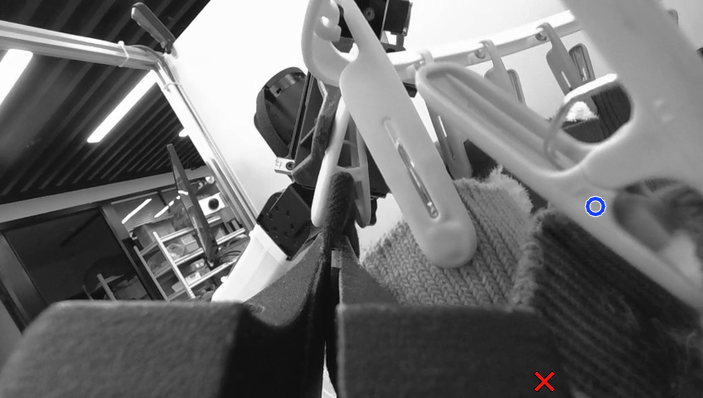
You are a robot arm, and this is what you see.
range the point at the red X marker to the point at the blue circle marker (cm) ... 5
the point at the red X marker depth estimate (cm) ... 3
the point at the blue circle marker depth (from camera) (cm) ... 7
